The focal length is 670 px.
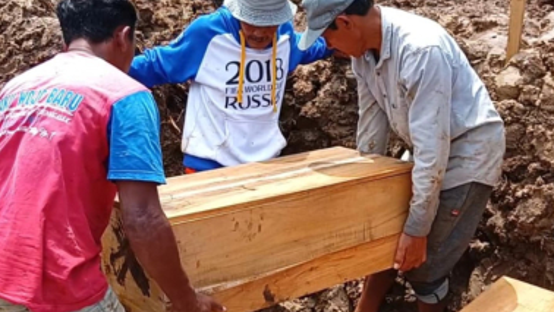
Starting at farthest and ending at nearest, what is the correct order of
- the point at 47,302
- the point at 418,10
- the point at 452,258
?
the point at 418,10, the point at 452,258, the point at 47,302

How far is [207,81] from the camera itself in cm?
310

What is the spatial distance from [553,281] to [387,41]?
1683 mm

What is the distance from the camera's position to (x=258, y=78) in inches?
123

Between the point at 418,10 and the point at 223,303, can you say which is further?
the point at 418,10

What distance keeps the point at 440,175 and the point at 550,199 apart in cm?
101

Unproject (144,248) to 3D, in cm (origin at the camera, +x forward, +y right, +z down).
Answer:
(198, -39, 27)

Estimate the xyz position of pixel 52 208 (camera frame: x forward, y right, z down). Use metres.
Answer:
(2.02, -0.67, 0.16)

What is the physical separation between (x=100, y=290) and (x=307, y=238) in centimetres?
80

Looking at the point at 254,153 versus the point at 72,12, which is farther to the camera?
the point at 254,153

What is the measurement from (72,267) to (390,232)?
53.7 inches

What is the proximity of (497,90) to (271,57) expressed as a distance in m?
1.32

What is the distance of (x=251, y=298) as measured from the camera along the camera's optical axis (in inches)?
97.2

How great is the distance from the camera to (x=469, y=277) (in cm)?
367

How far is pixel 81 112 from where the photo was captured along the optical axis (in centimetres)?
200

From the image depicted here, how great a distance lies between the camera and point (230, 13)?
3.11m

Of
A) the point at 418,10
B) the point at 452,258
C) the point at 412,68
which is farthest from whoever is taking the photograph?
the point at 418,10

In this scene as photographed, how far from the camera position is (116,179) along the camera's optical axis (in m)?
1.98

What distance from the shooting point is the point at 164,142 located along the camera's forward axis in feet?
13.1

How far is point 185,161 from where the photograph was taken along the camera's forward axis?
10.6 ft

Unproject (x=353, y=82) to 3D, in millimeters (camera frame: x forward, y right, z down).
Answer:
(4083, 476, -452)

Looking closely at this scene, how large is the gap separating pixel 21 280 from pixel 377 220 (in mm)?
1405

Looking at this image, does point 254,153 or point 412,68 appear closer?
point 412,68
